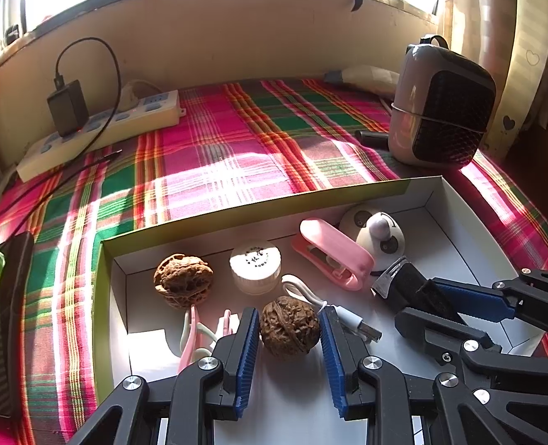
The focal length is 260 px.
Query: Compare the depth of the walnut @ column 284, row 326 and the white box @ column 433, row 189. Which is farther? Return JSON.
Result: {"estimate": "white box"}
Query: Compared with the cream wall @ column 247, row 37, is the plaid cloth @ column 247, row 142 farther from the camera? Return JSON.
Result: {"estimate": false}
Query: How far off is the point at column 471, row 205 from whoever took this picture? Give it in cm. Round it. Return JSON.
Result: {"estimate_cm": 21}
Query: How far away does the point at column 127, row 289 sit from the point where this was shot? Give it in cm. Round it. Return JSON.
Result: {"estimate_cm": 13}
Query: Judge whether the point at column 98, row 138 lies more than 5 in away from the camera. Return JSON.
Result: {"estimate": true}
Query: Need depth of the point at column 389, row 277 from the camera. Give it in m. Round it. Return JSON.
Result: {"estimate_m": 0.13}
